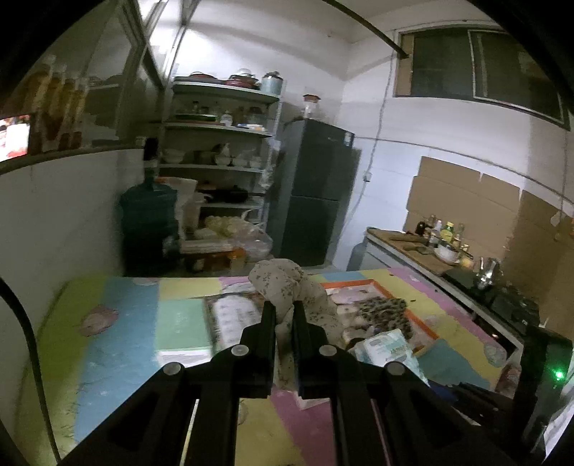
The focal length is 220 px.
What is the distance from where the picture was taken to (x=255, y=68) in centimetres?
167.9

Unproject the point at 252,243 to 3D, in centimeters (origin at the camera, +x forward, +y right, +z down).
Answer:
(112.2, -16.7, -3.6)

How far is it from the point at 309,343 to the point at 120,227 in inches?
38.87

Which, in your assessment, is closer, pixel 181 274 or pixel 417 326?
pixel 417 326

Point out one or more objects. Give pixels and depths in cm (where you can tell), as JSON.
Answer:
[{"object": "booklet", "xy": [233, 319], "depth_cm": 26.9}, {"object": "water jug", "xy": [149, 222]}, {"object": "dark fridge", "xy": [316, 190], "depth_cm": 201.5}, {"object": "tray", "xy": [423, 323]}, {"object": "beige speckled scrunchie", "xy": [287, 283], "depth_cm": 12.1}]

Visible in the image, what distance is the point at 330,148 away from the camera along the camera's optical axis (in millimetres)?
1836

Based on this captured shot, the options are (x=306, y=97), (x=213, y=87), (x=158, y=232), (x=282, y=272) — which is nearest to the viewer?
(x=282, y=272)

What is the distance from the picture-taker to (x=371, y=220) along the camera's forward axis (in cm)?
201.4

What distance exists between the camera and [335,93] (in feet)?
7.007

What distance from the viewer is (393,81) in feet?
4.924

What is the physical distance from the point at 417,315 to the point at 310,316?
17.57 inches

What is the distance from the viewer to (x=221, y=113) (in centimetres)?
178.4

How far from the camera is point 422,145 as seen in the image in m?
1.395

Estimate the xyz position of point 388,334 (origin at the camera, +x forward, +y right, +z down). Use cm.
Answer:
(18.1, 9.7, 8.0)

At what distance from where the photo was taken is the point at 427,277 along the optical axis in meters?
0.956

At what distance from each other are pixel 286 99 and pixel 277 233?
1478 millimetres

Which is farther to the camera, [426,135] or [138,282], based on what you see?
[426,135]

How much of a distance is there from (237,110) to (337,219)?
1576 mm
